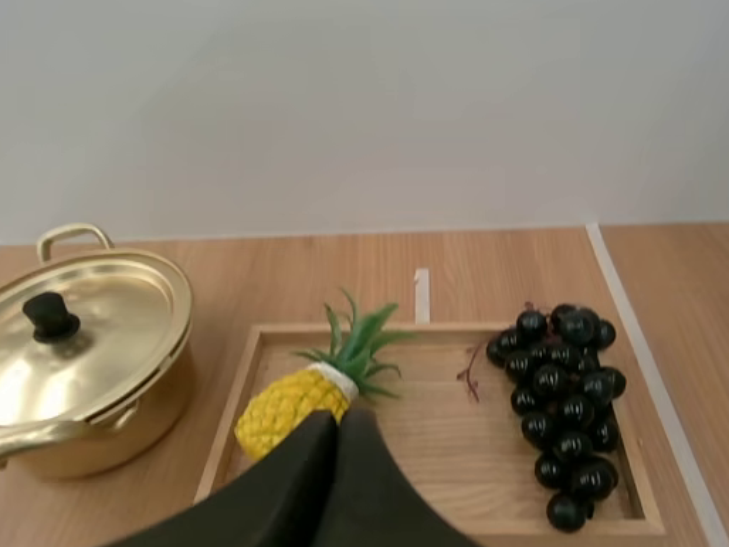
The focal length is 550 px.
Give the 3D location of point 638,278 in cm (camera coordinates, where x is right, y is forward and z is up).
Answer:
(23.5, 45.4, -0.4)

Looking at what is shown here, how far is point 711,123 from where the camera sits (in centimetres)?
44.2

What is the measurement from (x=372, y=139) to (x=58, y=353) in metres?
0.289

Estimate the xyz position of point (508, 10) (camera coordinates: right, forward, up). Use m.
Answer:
(0.107, 0.401, 0.195)

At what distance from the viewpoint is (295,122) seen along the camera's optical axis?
47.9cm

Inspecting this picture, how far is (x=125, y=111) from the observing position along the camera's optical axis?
1.594 ft

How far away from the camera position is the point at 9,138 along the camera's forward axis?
0.514 meters

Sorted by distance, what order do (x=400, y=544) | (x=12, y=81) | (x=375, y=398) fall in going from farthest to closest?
1. (x=12, y=81)
2. (x=375, y=398)
3. (x=400, y=544)

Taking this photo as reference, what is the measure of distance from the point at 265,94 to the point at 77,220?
25.2 centimetres

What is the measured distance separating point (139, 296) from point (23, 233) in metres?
0.278

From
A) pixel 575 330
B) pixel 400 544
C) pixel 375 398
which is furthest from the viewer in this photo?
pixel 375 398

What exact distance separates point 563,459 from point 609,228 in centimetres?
29.0

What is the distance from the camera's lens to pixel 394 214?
53.2 centimetres

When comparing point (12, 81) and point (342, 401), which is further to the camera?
point (12, 81)

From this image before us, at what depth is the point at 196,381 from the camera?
0.425 meters

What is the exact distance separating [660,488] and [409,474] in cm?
15.2

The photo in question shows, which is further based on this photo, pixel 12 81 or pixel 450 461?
pixel 12 81

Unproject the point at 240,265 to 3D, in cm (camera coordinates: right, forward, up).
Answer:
(-11.6, 53.1, 0.7)

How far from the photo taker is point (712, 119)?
43.9 centimetres

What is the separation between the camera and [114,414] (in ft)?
1.069

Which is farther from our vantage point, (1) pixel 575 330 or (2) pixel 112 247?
(2) pixel 112 247

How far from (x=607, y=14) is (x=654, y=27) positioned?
0.038 meters

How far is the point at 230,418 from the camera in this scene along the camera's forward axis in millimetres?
365
